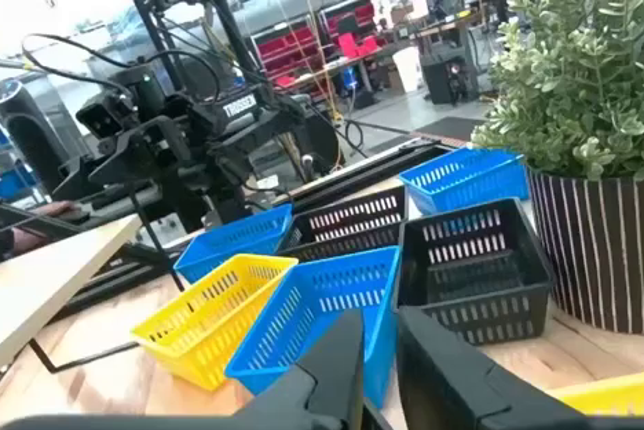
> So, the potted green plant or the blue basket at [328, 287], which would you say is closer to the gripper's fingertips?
the potted green plant
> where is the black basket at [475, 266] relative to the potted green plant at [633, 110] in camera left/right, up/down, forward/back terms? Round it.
0.02 metres to the left; 0.09 metres down; 0.20 metres forward
